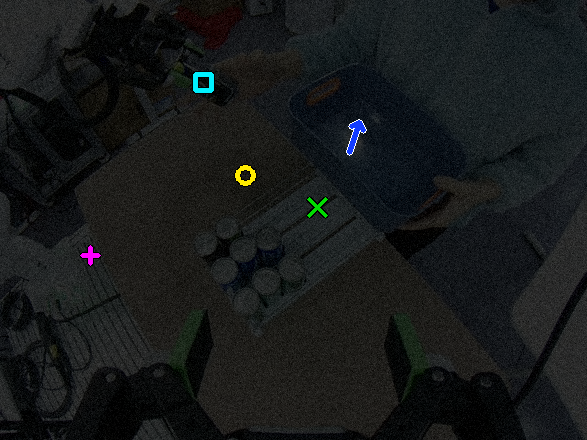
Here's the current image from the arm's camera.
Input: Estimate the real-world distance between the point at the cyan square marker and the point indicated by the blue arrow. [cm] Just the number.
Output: 31.8
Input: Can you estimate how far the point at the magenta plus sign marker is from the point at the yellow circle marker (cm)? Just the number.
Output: 56.7
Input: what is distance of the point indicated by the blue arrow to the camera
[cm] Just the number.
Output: 62.4
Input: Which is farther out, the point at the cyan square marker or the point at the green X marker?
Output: point at the green X marker
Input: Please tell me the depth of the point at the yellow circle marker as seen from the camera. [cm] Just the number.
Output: 85.3
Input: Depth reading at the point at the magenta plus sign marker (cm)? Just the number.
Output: 91.2
